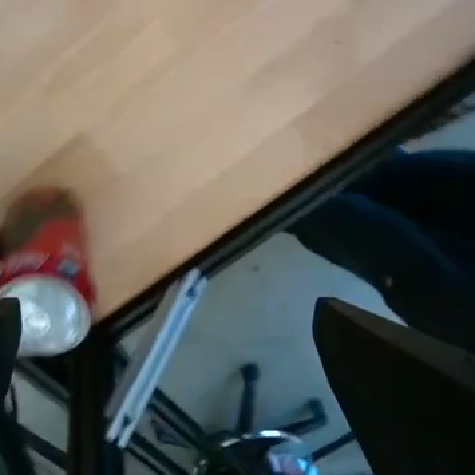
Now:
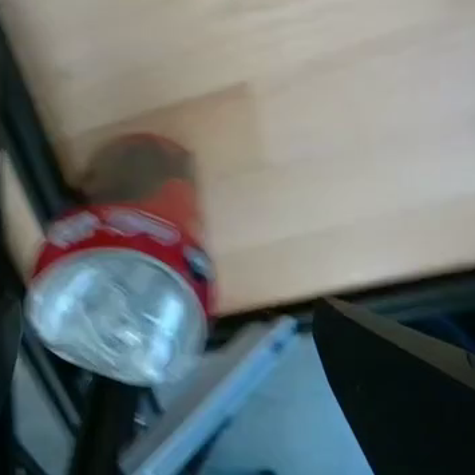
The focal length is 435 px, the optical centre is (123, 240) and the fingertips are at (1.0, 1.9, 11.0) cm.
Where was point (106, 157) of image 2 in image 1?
[10, 216]
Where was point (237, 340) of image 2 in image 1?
[164, 299]
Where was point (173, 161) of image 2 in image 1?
[50, 205]
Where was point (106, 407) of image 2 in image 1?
[82, 376]
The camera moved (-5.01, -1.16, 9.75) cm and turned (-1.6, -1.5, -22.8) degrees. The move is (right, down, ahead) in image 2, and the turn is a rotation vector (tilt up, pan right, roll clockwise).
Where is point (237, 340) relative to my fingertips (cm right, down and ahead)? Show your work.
Same point in image 1: (164, 299)
Lens distortion: small
With the camera's turn undone = (164, 299) rotated by (1.6, 1.5, 22.8) degrees = (151, 301)
Shift in x = 151 − 237 = -86 px
Pixels from centre = 151 − 123 = 28 px
Depth = (focal length × move right − pixels from centre × move ahead) ÷ shift = (435 × (-5.01) − 28 × 9.75) ÷ (-86) = (-2179.35 − 273) ÷ (-86) = -2452.35 ÷ (-86) = 28.5 cm
Right of the camera = (x − centre x) × depth ÷ focal length = (237 − 123) × 28.5 ÷ 435 = 7.5 cm
Down from the camera = (y − centre y) × depth ÷ focal length = (340 − 240) × 28.5 ÷ 435 = 6.6 cm
Offset = (right, down, depth) − fingertips = (7.5, 6.6, 28.5) − (1.0, 1.9, 11.0) = (6.5, 4.7, 17.5) cm
Between the fingers? no
